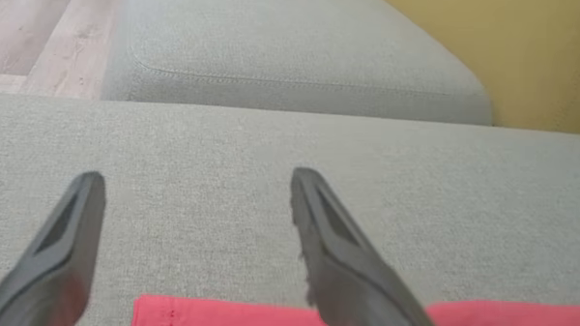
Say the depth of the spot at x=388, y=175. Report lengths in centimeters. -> approx. 39.7 centimeters
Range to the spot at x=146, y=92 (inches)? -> approx. 23.4 inches
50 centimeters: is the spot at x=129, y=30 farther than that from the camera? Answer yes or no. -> yes
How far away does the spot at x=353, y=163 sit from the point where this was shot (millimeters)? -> approx. 403 millimeters
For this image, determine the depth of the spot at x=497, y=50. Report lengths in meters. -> approx. 0.805 meters
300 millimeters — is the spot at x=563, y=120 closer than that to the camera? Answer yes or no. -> no
